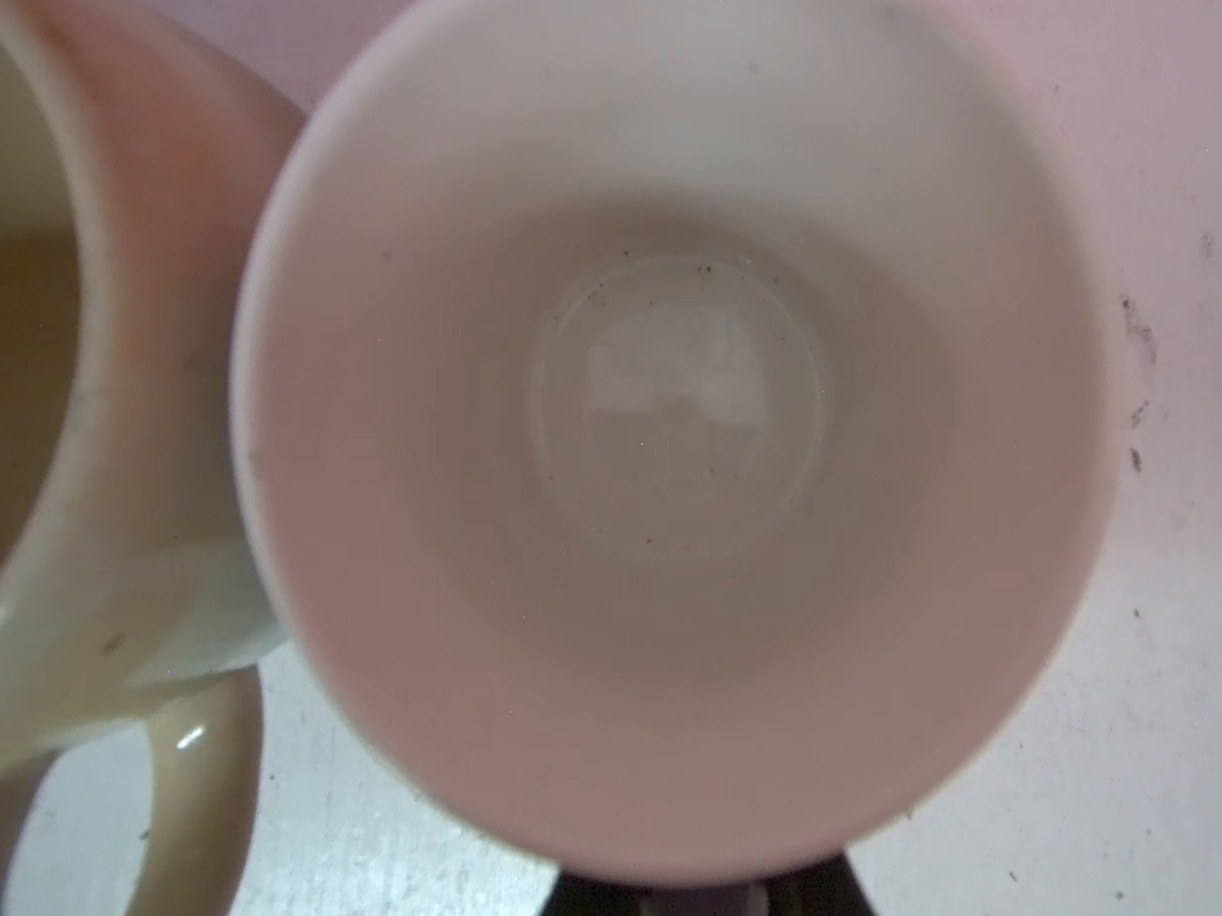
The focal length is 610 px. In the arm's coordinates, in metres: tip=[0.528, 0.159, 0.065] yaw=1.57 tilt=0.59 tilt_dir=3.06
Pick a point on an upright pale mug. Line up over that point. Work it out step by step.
Upright pale mug: at (667, 402)
Spot straight below the gripper: (689, 645)
Error right in the picture ~ -0.006 m
Error up in the picture ~ 0.053 m
Picture right, in the arm's axes = (cos(yaw), sin(yaw)) = (cos(1.57), sin(1.57)) = (0.001, 1.000)
Picture up, in the arm's axes = (-sin(yaw), cos(yaw)) = (-1.000, 0.001)
Move = error right * picture right + error up * picture up = -0.006 * (0.001, 1.000) + 0.053 * (-1.000, 0.001) = (-0.053, -0.006) m
Target = tip + move = (0.528, 0.159) + (-0.053, -0.006) = (0.475, 0.153) m
Distance to move = sqrt((-0.053)**2 + (-0.006)**2) = 0.053 m
Lined up before the move (within 0.02 m)? 0.053 >= 0.02, so no
